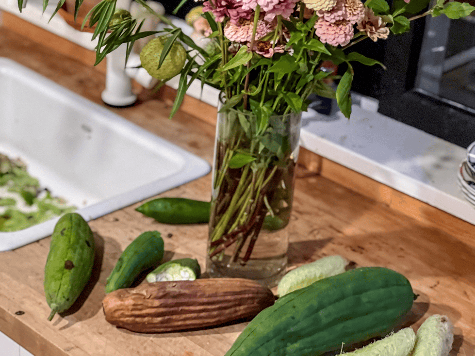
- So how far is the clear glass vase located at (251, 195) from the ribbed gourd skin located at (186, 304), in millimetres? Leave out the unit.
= 175
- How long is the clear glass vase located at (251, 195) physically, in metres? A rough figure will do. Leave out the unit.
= 0.22
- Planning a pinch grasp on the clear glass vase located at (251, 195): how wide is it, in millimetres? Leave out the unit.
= 109
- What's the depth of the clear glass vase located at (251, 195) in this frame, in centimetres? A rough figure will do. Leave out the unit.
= 153
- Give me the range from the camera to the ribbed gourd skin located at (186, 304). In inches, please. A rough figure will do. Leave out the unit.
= 59
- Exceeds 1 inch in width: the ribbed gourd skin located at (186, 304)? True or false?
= true
